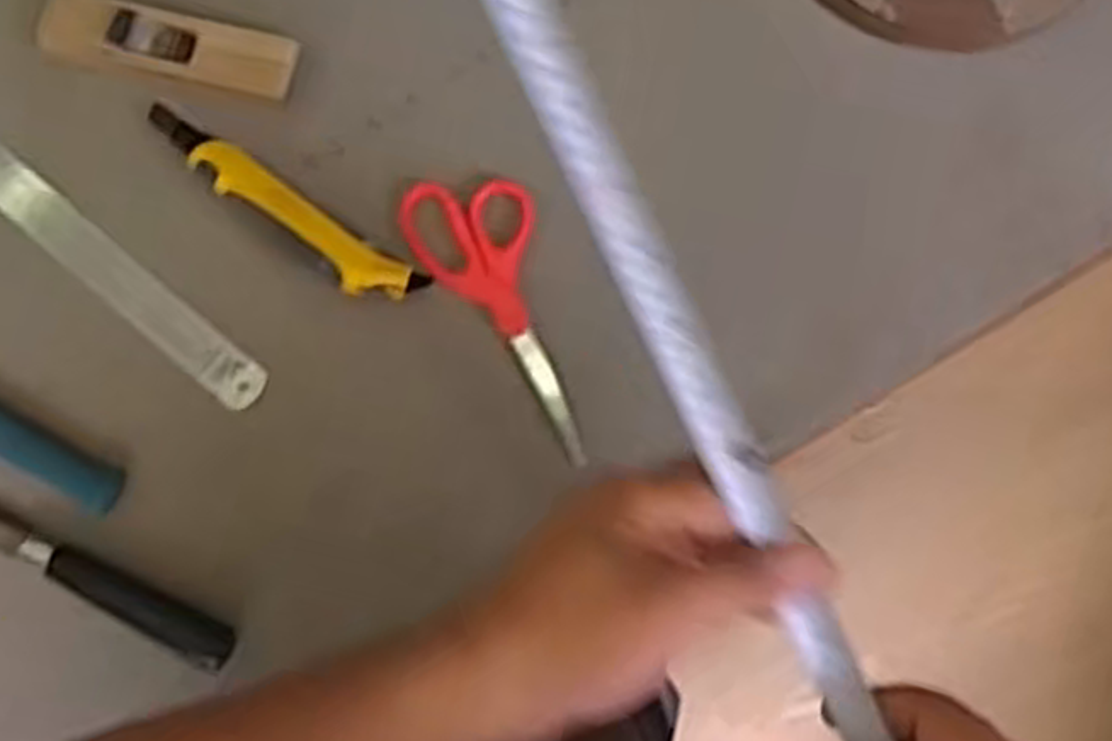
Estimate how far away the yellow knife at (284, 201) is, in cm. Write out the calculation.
Edge pixels: (148, 117), (413, 296)
Physical span across the line of sight ≈ 18.3 cm
Apparent span = √((413 - 148)² + (296 - 117)²) = 320 px
Focal length ≈ 1270 px
Depth = focal length · physical span / apparent span = 1270 · 18.3 / 320 = 72.6 cm
